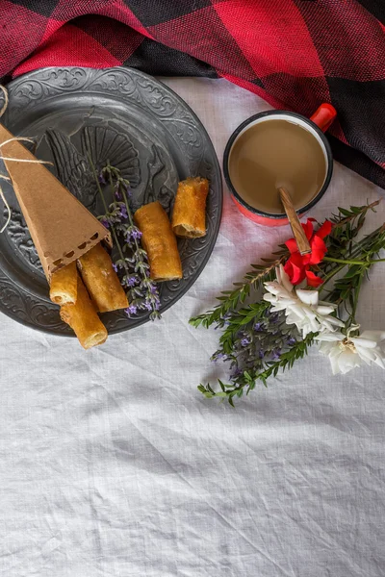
Prompt: Depth reading at the red mug rim at column 258, row 210? (Unit: m) A rough figure will do. Tell me briefly.
Response: Approximately 0.68 m.

Prompt: Depth reading at the small wooden stick at column 295, row 222? (Unit: m) A rough figure will do. Tell me briefly.
Response: Approximately 0.64 m.

Prompt: Depth reading at the lavender sprig at column 128, row 243? (Unit: m) A rough figure will do. Tell me briefly.
Response: Approximately 0.70 m.

Prompt: Depth reading at the coffee surface in mug at column 276, row 164? (Unit: m) A rough figure will do. Tell me briefly.
Response: Approximately 0.69 m.

